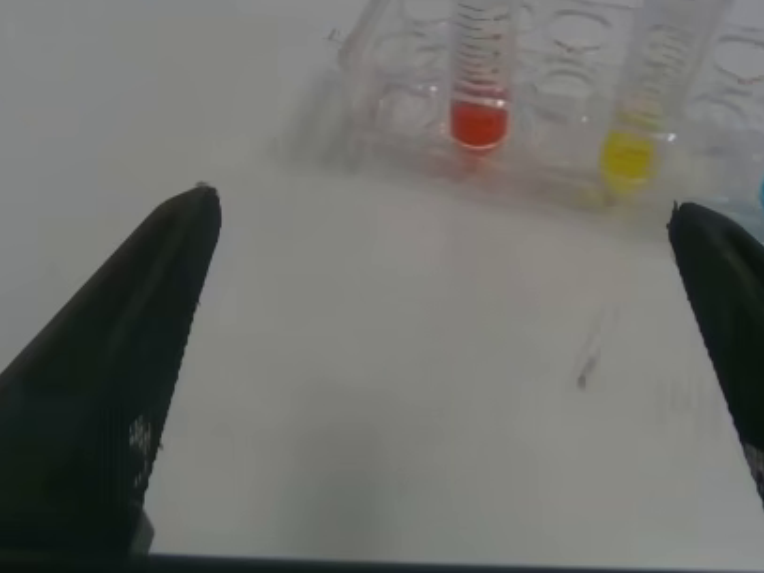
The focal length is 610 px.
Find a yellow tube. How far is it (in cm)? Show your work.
Position in the image: (652, 85)
Edge pixels: (624, 69), (686, 96)
Size in the image = √((686 - 624)² + (96 - 69)²) = 68 px
True size ≈ 2.9 cm
Distance = focal length × true size / size in the image = 610 × 2.9 / 68 = 26.0 cm
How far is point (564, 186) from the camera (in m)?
0.318
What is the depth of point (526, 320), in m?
0.279
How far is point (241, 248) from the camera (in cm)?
31.0
